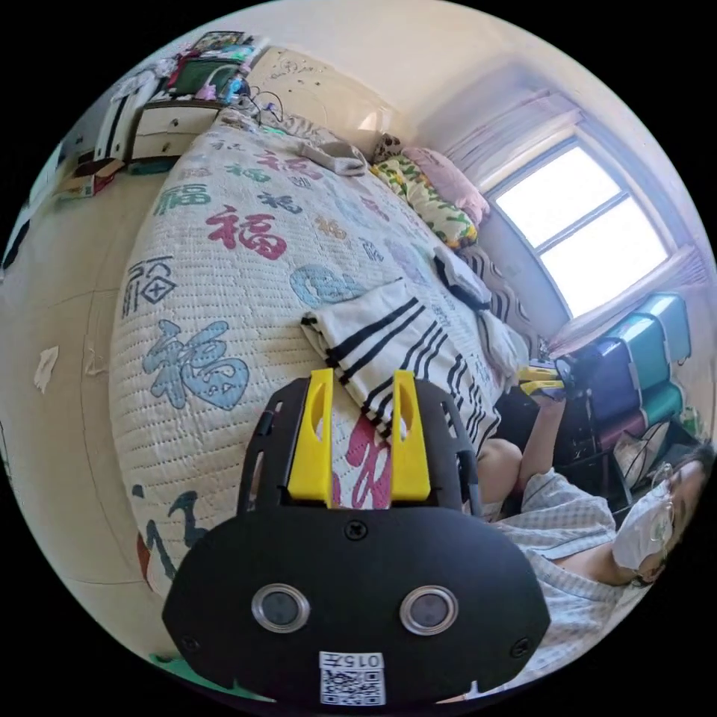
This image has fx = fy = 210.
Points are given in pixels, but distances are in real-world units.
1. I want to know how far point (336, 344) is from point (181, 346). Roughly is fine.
15 centimetres.
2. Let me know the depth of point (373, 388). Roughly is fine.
24 centimetres.
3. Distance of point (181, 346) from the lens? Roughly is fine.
14 centimetres.
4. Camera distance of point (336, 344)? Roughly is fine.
22 centimetres.
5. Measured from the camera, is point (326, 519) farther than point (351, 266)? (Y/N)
N.
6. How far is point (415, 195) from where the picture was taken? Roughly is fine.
122 centimetres.
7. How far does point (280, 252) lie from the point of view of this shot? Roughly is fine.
27 centimetres.
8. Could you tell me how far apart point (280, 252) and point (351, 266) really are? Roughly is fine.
14 centimetres.
